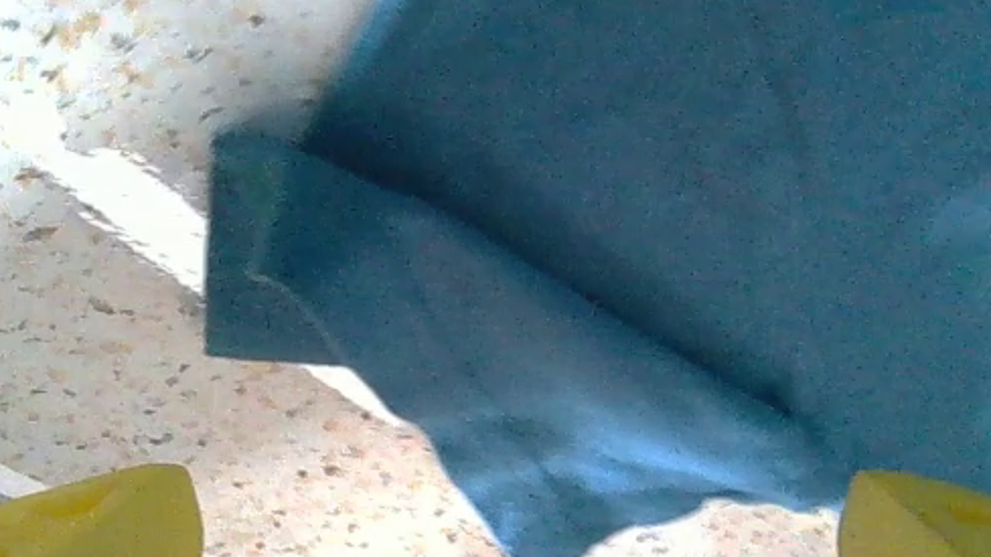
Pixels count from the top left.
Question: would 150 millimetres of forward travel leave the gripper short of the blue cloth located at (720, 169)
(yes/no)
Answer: No.

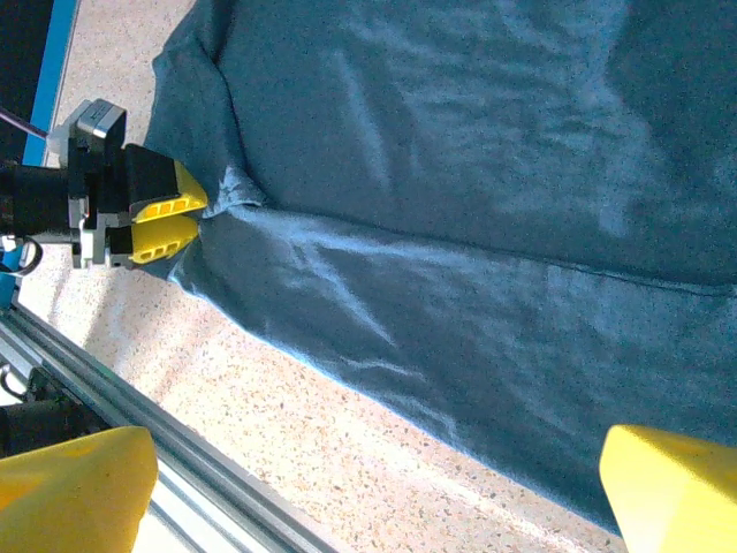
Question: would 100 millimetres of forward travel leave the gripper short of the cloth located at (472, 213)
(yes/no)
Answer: Yes.

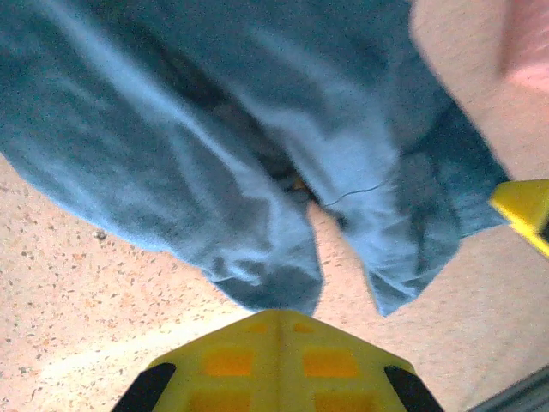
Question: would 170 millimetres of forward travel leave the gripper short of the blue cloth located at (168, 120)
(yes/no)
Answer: No.

